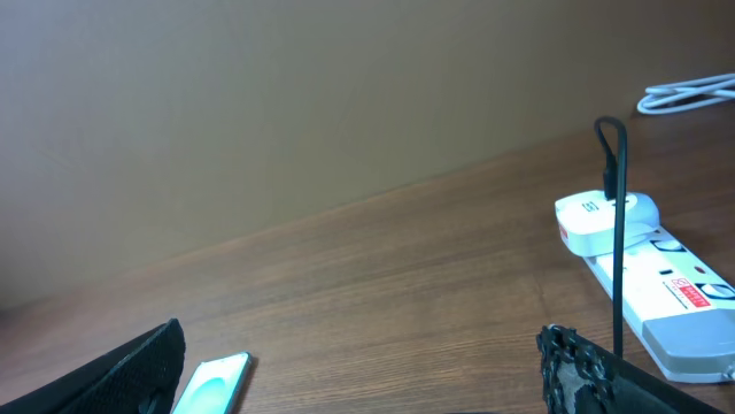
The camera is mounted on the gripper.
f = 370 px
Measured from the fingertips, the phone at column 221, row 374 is 343 millimeters away.
